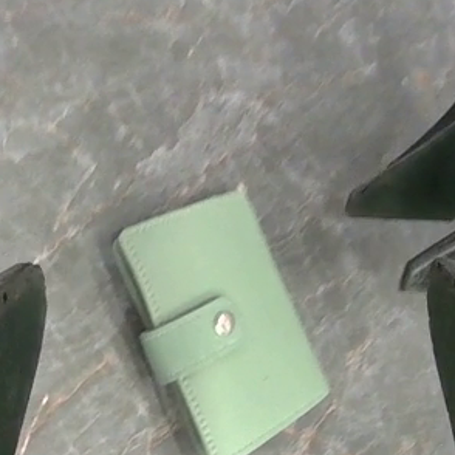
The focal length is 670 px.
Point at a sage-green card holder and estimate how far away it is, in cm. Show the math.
Location: (225, 344)
Edge pixels: (169, 212), (265, 440)
Apparent span = √((265 - 169)² + (440 - 212)²) = 247 px
True span ≈ 10.4 cm
Distance from the camera = focal length · true span / apparent span = 670 · 10.4 / 247 = 28.2 cm
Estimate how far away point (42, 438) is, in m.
0.24
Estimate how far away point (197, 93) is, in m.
0.34
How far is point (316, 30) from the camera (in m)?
0.42
